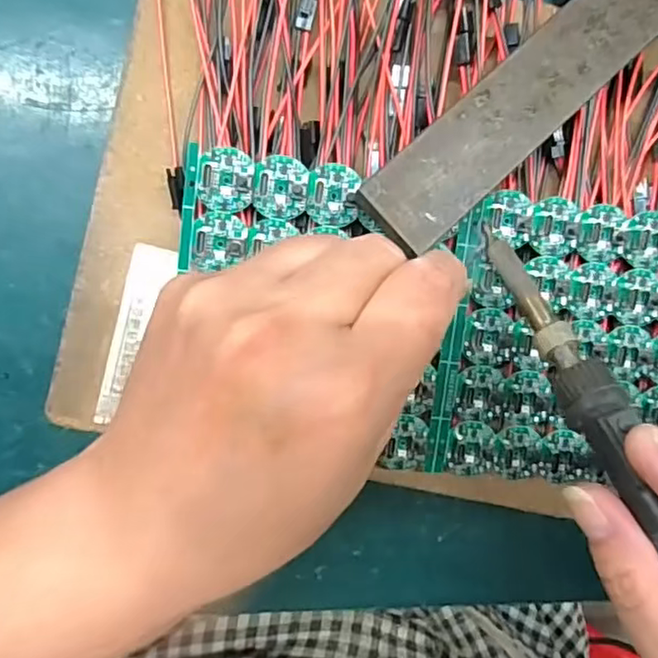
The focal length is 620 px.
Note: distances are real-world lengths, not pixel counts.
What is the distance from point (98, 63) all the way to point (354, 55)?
0.092 m

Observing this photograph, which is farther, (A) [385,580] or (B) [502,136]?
(A) [385,580]

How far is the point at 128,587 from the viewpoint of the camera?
0.173 meters

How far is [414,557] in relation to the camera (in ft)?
0.828

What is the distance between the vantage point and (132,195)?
0.759 feet

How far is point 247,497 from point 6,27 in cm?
18.8

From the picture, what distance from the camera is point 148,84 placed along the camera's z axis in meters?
0.226

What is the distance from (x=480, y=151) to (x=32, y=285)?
16.7cm

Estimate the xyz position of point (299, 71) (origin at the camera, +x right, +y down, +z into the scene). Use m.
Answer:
(-0.010, -0.090, 0.215)

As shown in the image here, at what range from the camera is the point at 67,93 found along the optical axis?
9.07 inches

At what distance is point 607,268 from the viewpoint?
0.221 m

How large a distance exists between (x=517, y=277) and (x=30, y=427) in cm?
18.6

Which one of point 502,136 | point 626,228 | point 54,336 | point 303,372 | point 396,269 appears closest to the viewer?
point 303,372

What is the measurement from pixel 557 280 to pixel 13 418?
0.207 meters

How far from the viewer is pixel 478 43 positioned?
212 mm

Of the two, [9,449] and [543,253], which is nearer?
[543,253]

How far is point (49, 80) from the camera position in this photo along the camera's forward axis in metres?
0.229

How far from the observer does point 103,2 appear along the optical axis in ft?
0.740

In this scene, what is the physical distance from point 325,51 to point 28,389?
6.44 inches

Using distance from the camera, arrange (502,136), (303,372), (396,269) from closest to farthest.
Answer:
(303,372), (396,269), (502,136)

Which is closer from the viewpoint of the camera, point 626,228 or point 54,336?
point 626,228

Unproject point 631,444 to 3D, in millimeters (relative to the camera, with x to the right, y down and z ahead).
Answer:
(80, 30, 156)

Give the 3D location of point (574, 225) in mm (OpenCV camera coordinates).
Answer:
(92, -39, 218)
